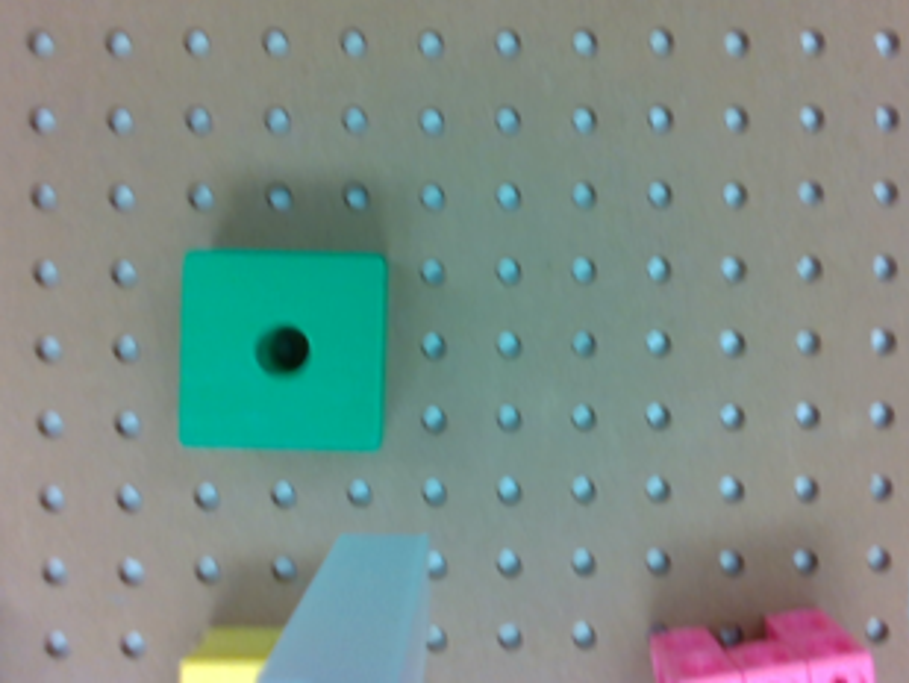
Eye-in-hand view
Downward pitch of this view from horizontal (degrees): 86
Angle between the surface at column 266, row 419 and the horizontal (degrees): 1
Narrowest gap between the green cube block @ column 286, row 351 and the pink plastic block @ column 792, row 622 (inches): 5.7
